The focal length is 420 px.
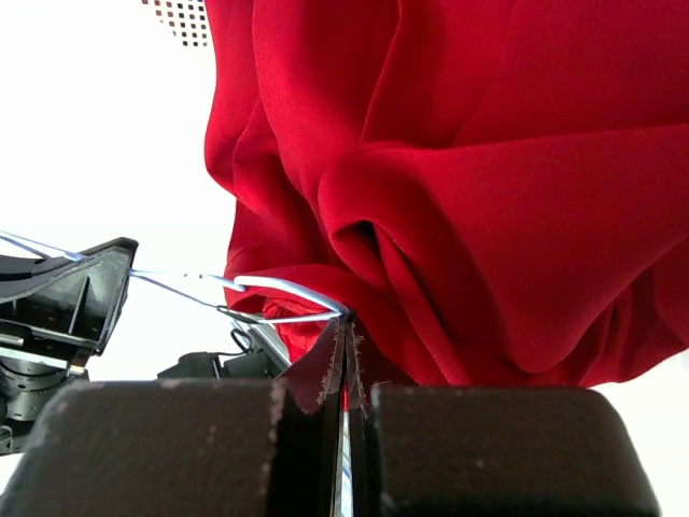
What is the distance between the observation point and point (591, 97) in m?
0.140

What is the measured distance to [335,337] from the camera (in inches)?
4.22

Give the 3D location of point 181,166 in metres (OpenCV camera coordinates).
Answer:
(-0.333, -0.189, 0.830)

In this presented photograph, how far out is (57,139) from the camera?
730mm

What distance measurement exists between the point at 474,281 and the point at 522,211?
0.035m

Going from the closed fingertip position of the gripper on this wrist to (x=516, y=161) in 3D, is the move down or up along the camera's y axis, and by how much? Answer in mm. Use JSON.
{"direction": "up", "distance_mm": 51}

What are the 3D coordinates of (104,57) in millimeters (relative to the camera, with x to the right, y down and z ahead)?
(-434, -363, 739)

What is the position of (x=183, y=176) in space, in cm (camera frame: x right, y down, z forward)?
(-33.0, -17.1, 83.5)

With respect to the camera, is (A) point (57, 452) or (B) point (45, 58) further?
(B) point (45, 58)

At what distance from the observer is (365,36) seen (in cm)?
19.8

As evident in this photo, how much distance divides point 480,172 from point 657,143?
5.2 centimetres

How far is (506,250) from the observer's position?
0.154m

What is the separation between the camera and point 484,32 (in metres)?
0.164

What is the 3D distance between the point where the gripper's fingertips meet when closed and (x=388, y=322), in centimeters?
4.6

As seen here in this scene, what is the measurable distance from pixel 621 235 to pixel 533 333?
0.048 metres

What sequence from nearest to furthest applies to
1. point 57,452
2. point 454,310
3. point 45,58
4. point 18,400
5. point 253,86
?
point 57,452 → point 454,310 → point 253,86 → point 18,400 → point 45,58

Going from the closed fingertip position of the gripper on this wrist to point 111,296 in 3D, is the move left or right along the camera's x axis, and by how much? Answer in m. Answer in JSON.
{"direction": "left", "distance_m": 0.191}

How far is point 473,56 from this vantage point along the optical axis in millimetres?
170

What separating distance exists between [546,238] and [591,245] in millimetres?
14

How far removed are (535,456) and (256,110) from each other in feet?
0.846

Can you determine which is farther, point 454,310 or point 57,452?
point 454,310

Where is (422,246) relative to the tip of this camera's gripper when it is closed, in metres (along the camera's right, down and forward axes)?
(0.030, -0.023, 0.017)

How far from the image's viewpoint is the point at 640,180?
0.415 feet

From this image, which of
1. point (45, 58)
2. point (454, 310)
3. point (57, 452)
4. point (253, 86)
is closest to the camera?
point (57, 452)

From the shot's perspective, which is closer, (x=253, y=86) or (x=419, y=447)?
(x=419, y=447)

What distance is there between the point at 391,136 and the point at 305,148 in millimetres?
53

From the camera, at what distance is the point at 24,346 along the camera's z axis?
35.1 centimetres
